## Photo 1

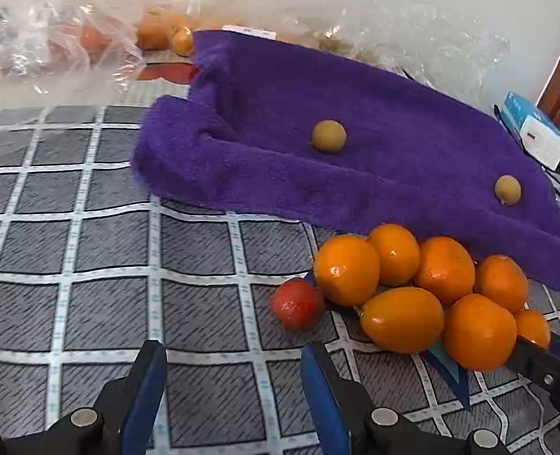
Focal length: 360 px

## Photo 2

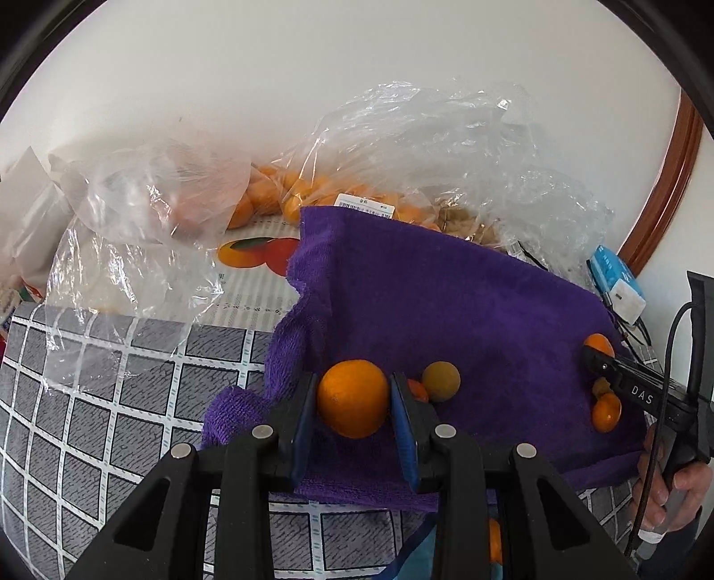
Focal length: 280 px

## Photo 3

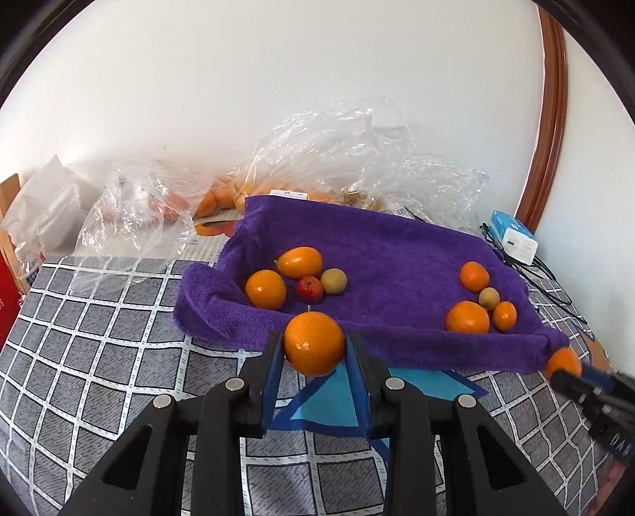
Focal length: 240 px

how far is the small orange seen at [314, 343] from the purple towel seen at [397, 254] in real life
That's roughly 8.9 inches.
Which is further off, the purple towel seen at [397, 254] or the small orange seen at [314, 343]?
The farther one is the purple towel.
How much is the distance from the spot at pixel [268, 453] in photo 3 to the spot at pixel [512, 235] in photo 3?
About 20.5 inches apart.
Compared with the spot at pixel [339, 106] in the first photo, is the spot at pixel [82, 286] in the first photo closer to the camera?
Yes
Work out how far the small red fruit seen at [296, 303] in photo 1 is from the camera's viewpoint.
The camera is 5.7 inches from the small red fruit seen at [296, 303] in photo 1.
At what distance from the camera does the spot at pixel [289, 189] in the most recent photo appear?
Its depth is about 13.4 inches.
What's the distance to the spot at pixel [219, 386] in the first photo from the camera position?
Around 4.9 inches.
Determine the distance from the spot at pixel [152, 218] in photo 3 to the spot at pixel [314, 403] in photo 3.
10.3 inches
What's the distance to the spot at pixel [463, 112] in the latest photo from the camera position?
It's 13.6 inches away.
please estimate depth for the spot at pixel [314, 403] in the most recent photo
That's 5.6 inches.
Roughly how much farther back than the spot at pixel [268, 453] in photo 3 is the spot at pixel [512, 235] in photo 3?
Estimated 9.8 inches.
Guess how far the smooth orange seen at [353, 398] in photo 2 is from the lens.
I'd say 4.0 inches.
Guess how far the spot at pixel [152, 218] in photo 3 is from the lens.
It's 9.3 inches away.
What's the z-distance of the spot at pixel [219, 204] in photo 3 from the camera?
Close to 13.5 inches.
